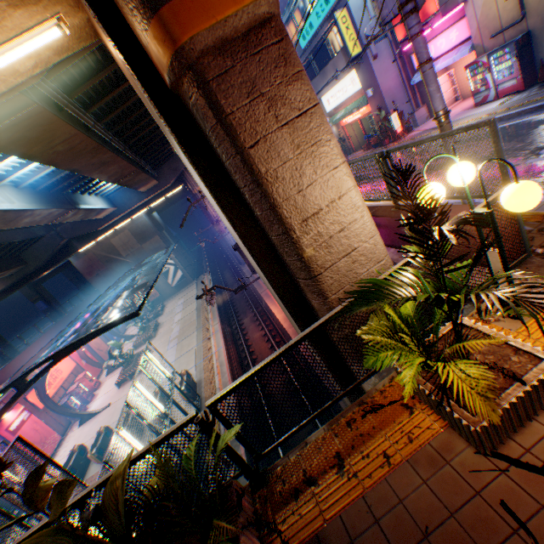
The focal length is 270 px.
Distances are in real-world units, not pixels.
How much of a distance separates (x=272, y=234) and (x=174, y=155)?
32293 millimetres

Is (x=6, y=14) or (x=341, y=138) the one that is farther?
(x=341, y=138)

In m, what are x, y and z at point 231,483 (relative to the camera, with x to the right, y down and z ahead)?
(-0.46, 2.41, 3.10)

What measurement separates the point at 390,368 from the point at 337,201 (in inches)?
121

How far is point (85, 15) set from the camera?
3.96 m

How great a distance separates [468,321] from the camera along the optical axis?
3.19 m

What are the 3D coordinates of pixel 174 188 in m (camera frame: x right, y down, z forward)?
(-11.82, -10.17, 33.03)

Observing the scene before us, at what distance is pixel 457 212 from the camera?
4598mm

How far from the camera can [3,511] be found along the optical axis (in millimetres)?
5277

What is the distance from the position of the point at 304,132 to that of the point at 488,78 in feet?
50.9

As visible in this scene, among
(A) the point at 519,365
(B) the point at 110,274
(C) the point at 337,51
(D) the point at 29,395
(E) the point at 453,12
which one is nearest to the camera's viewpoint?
(A) the point at 519,365

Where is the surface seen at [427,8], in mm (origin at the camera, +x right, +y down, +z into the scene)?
(8006, -13546, 13961)

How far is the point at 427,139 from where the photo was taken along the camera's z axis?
457 centimetres

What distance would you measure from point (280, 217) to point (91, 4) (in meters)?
3.40

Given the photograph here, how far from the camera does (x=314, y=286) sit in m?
4.08

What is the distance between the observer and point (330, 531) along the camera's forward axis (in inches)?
104

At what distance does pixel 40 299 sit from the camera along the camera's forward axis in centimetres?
4356

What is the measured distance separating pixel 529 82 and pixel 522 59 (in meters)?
1.03

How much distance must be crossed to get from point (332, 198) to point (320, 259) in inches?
34.4

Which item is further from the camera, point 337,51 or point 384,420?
point 337,51

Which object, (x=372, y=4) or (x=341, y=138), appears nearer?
(x=372, y=4)

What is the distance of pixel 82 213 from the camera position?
2281 centimetres

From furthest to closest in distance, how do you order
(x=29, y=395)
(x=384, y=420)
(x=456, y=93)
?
(x=29, y=395), (x=456, y=93), (x=384, y=420)
